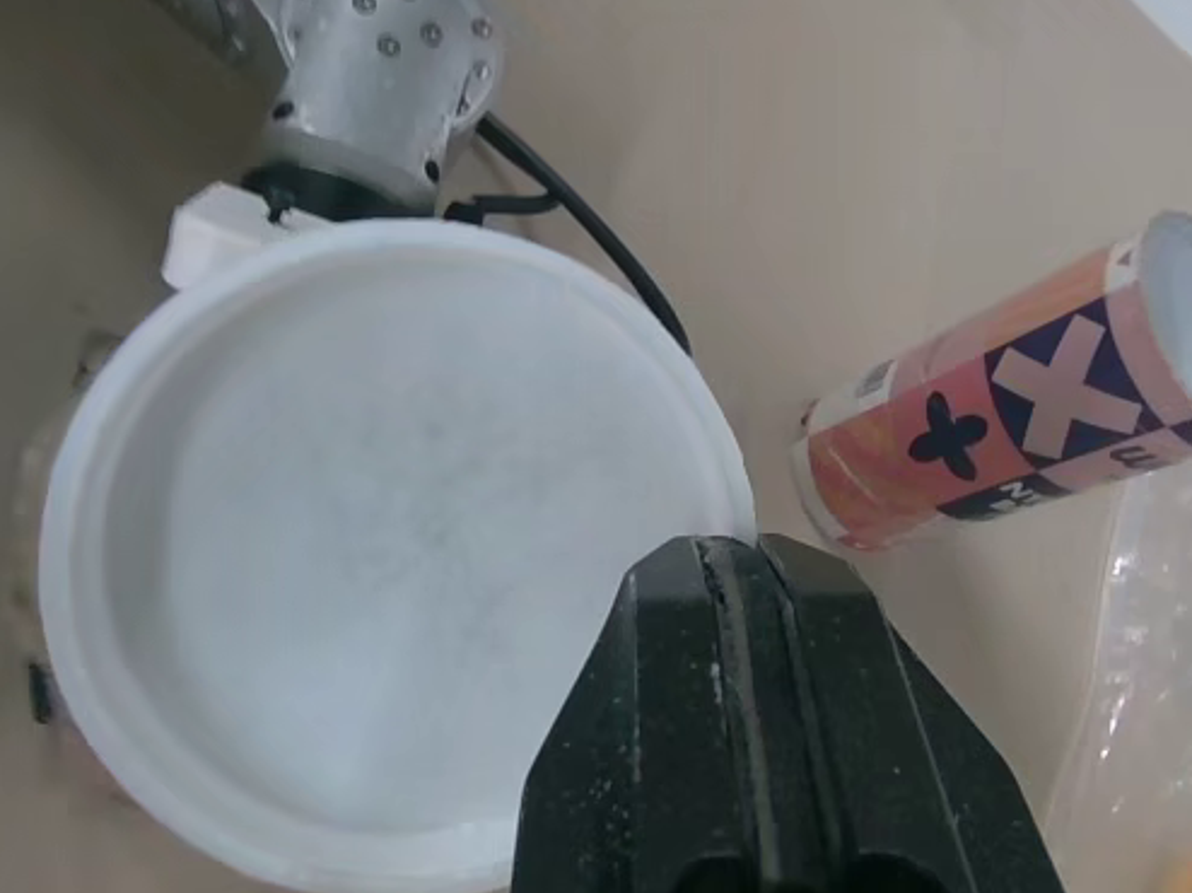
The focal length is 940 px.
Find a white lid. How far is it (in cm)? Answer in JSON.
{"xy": [365, 481], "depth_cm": 10.4}
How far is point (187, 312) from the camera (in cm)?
8.6
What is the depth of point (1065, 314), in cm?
25.6
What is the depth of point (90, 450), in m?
0.084
